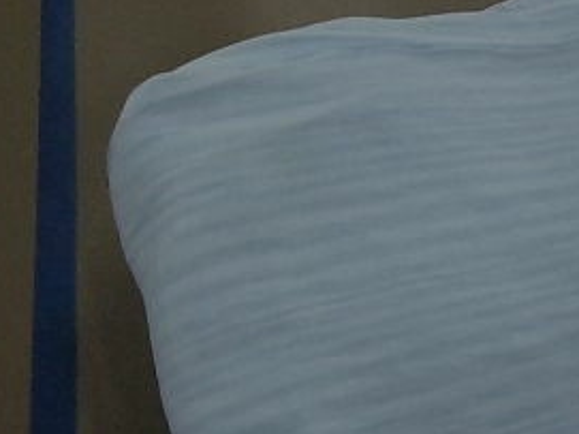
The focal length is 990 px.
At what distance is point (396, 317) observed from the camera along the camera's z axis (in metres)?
0.22

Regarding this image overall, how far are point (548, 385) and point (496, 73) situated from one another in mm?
83

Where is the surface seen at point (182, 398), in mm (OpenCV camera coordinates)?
(-21, 36, 207)

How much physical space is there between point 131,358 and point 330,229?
0.06 meters

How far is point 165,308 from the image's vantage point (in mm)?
213

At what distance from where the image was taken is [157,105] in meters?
0.23

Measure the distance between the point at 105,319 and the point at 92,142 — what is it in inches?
2.04

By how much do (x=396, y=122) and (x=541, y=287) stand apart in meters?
0.05

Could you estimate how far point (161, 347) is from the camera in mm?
212

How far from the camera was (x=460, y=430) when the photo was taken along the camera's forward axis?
207 millimetres

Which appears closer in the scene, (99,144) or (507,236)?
(507,236)

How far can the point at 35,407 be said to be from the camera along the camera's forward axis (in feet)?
0.76

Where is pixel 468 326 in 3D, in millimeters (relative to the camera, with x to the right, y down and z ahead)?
(39, 24, 217)

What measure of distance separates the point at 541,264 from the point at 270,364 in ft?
0.22

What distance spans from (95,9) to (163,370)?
0.410 ft

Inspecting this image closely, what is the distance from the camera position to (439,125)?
23.9 centimetres

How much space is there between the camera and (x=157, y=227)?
0.22 m

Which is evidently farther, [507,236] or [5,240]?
[5,240]

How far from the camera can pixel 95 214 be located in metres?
0.26

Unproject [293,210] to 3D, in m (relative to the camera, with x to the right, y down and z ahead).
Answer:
(0.001, -0.001, 0.222)
